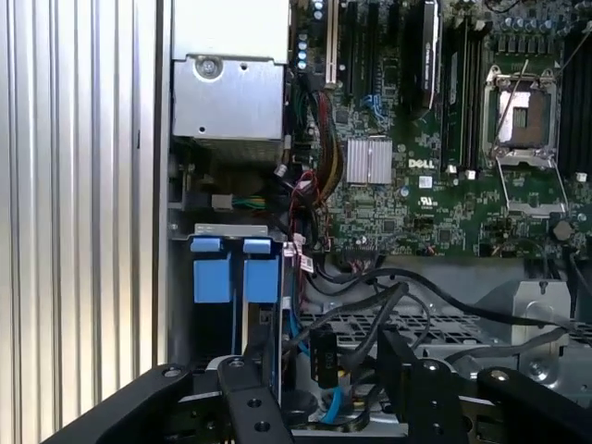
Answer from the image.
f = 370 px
(1) Please tell me the depth of the point at (194, 242) as seen from the camera. Give it in m. Return JSON.
Solution: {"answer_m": 0.217}
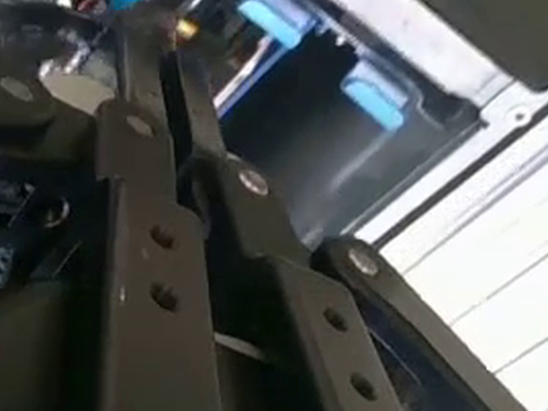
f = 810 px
(2) Please tell me the depth of the point at (23, 56) as seen from the camera. Give it in m. Return JSON.
Solution: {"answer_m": 0.114}
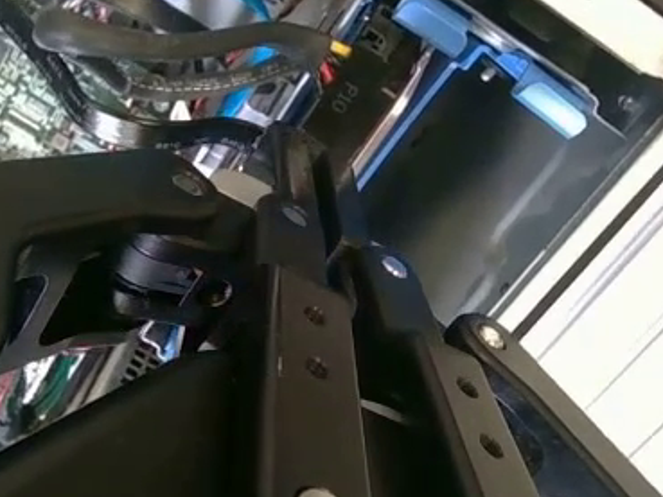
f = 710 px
(3) Please tell me the depth of the point at (166, 309) as seen from the camera. Give it in m. Return JSON.
Solution: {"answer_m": 0.109}
